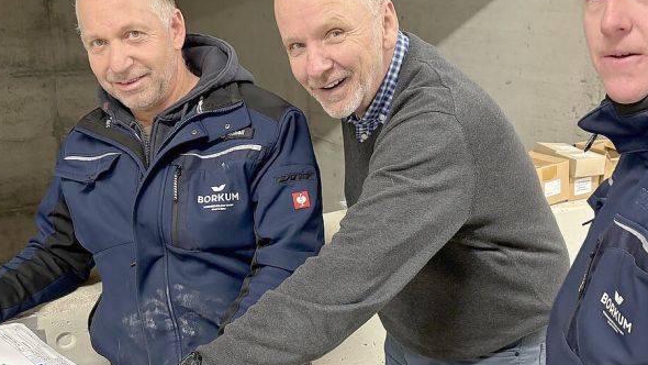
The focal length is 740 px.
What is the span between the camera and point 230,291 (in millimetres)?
1566

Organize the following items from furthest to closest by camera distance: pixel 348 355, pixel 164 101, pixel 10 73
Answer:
pixel 10 73, pixel 348 355, pixel 164 101

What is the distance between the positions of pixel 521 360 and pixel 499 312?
0.44 feet

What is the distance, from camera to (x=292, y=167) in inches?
60.5

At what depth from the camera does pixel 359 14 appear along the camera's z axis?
1438 mm

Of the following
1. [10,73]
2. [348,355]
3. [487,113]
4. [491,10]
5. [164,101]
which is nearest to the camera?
[487,113]

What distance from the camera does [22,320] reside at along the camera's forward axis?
1.72 m

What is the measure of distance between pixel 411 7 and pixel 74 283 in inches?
121

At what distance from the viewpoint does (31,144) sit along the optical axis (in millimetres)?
7203

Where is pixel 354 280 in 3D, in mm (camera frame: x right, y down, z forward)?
(51, 165, 1238)

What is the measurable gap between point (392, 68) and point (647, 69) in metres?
0.54

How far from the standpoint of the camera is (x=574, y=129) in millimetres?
3329

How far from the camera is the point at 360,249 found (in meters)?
1.24

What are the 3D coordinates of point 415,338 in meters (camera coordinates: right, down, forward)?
(0.20, 0.34, 1.61)

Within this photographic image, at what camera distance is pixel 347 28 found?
1433mm

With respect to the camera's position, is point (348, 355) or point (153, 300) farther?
point (348, 355)

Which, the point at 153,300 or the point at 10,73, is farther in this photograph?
the point at 10,73

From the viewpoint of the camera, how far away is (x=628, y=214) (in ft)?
3.32

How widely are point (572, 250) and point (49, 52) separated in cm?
596

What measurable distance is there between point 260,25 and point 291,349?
4.86 metres

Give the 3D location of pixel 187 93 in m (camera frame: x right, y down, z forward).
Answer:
(-0.30, -0.19, 1.61)

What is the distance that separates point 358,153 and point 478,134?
1.04 feet

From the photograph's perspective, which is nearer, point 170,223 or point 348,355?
point 170,223
